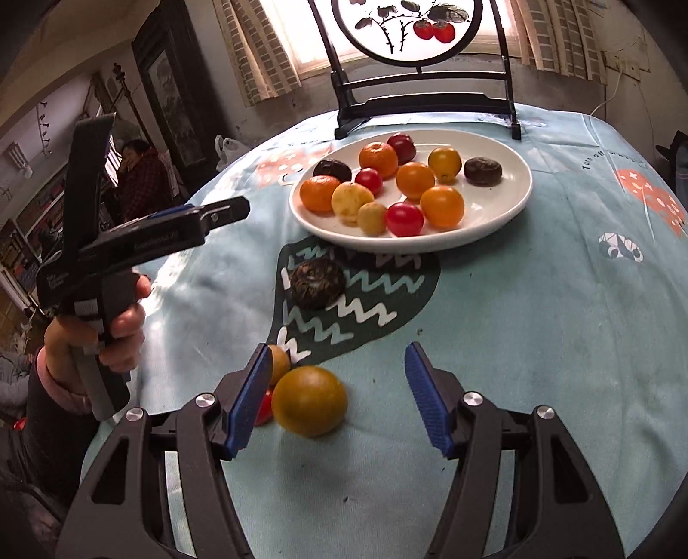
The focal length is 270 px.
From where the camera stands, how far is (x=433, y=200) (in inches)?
7.60

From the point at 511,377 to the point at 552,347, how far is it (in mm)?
35

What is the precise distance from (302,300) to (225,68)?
5.499 feet

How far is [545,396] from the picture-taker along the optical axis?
0.336 ft

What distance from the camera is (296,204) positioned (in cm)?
26.1

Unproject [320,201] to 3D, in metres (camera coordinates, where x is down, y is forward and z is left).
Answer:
(-0.078, 0.252, 0.020)

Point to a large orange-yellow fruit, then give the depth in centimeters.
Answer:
(308, 400), 11.9 centimeters

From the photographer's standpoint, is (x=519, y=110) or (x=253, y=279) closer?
(x=253, y=279)

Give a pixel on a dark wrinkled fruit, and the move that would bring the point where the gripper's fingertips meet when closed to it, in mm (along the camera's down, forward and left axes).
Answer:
(317, 283), offset (-35, 63, 18)

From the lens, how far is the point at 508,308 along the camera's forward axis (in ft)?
0.486

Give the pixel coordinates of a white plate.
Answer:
[508,202]

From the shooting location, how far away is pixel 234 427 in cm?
6.3

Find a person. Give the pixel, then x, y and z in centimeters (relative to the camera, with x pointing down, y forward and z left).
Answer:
(142,172), at (-76.6, 136.5, 140.7)

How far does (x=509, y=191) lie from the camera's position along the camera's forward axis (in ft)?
0.689

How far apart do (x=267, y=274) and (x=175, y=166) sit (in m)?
1.994

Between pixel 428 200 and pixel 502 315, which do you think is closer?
pixel 502 315

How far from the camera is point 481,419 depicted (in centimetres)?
6.1

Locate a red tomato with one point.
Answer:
(263, 409)

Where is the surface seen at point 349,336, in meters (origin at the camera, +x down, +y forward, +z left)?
(0.037, 0.176, -0.006)

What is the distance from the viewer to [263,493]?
11.1 cm

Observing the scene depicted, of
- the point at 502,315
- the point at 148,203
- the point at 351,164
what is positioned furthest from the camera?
the point at 148,203

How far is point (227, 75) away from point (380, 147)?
60.31 inches
